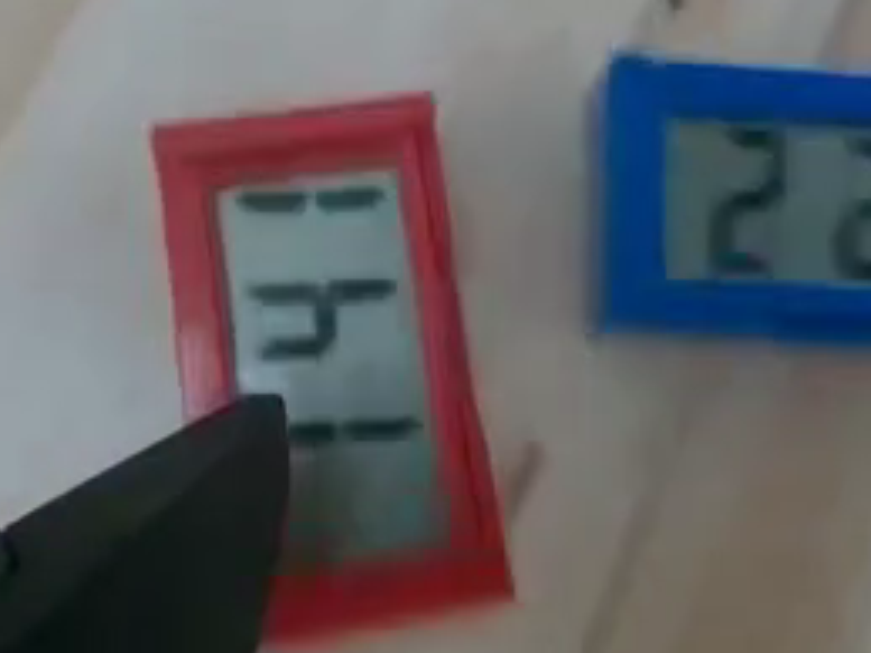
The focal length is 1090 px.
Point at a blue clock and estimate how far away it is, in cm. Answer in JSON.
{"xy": [835, 210], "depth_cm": 14.1}
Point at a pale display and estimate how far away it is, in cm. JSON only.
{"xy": [314, 233], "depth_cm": 13.7}
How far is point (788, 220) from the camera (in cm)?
14.0
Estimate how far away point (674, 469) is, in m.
0.147
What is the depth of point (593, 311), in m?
0.150
